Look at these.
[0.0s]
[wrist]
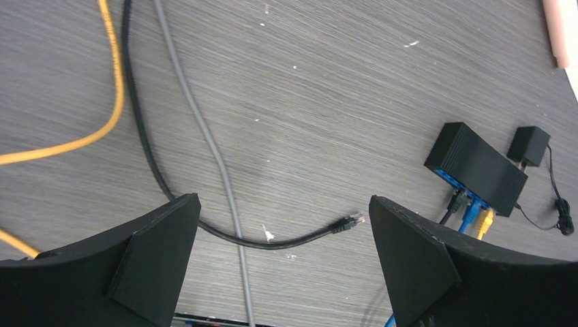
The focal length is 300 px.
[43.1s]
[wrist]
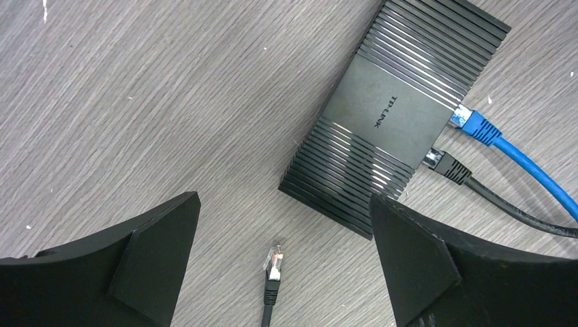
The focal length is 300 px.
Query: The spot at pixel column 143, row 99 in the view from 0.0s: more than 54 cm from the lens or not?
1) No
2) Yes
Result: 1) No
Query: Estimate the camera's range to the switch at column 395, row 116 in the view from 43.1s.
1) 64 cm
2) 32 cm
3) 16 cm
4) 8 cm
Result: 3) 16 cm
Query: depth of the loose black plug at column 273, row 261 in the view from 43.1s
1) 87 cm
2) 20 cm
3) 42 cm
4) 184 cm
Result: 2) 20 cm
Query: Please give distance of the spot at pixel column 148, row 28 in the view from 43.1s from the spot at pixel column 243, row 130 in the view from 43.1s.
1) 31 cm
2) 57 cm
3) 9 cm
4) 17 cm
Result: 3) 9 cm
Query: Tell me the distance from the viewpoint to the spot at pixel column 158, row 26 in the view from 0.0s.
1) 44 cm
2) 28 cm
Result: 2) 28 cm
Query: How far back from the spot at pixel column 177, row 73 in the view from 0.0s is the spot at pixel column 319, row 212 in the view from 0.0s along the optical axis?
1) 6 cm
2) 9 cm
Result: 1) 6 cm
